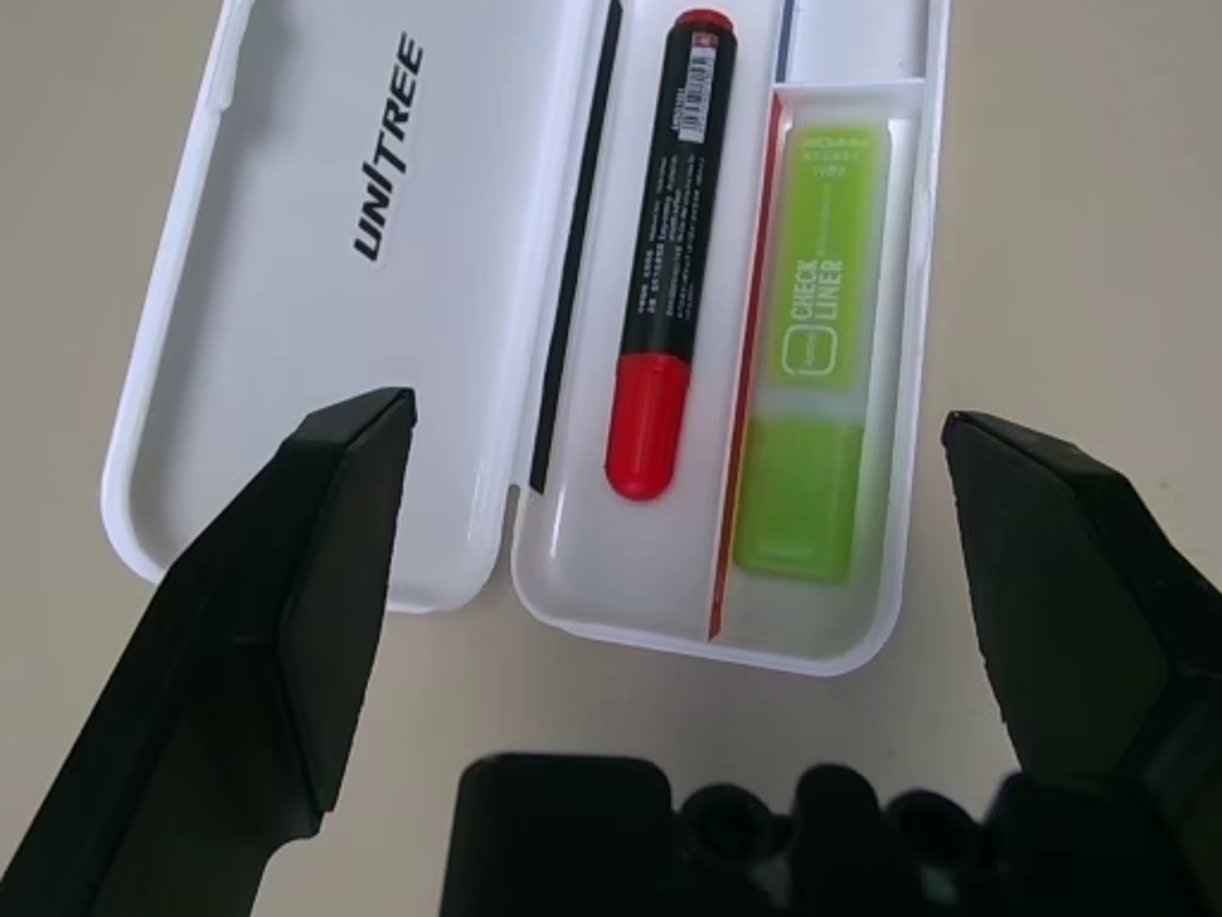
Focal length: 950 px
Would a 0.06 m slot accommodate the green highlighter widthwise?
Yes.
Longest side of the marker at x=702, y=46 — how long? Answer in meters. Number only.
0.123
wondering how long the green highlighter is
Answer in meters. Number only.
0.106
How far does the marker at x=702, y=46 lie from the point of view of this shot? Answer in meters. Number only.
0.234
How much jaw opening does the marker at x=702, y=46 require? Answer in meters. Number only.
0.017
